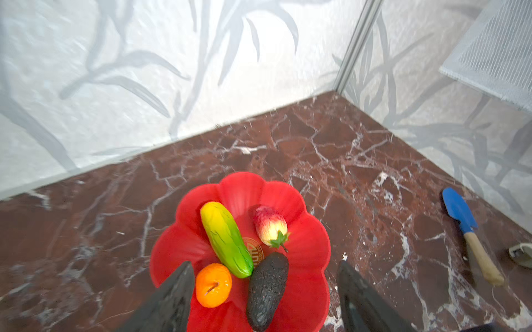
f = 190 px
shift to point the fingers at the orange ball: Left: 6.7 cm, down: 15.3 cm
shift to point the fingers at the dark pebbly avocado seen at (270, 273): Right: 0.9 cm, down: 15.2 cm
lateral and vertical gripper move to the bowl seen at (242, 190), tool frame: Left: 3.8 cm, down: 10.7 cm
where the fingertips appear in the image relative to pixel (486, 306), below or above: Above
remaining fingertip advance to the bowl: 22.8 cm
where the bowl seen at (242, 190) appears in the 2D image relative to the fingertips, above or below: Above
